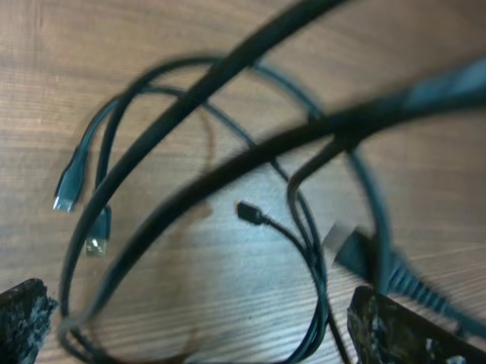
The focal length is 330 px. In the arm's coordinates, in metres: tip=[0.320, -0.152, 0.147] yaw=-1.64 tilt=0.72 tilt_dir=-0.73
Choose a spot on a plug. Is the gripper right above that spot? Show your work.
Plug: at (99, 229)
Where the gripper would land: (95, 245)
Error right in the image ≈ 0.002 m
Error up in the image ≈ 0.012 m
Image right, in the arm's axes = (cos(yaw), sin(yaw)) = (cos(-1.64), sin(-1.64)) = (-0.069, -0.998)
Image up, in the arm's axes = (-sin(yaw), cos(yaw)) = (0.998, -0.069)
Move = error right × image right + error up × image up = 0.002 × (-0.069, -0.998) + 0.012 × (0.998, -0.069) = (0.012, -0.003) m
Goal = tip + move = (0.320, -0.152) + (0.012, -0.003) = (0.332, -0.155) m
Distance to move = √(0.012² + (-0.003)²) = 0.012 m
Lined up (within 0.02 m)? 0.012 < 0.02, so yes
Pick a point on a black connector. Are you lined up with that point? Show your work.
Black connector: at (73, 176)
Where the gripper would land: (95, 245)
Error right in the image ≈ -0.017 m
Error up in the image ≈ 0.049 m
Image right, in the arm's axes = (cos(yaw), sin(yaw)) = (cos(-1.64), sin(-1.64)) = (-0.069, -0.998)
Image up, in the arm's axes = (-sin(yaw), cos(yaw)) = (0.998, -0.069)
Move = error right × image right + error up × image up = -0.017 × (-0.069, -0.998) + 0.049 × (0.998, -0.069) = (0.050, 0.014) m
Goal = tip + move = (0.320, -0.152) + (0.050, 0.014) = (0.370, -0.138) m
Distance to move = √(0.050² + 0.014²) = 0.052 m
Lined up (within 0.02 m)? 0.052 ≥ 0.02, so no
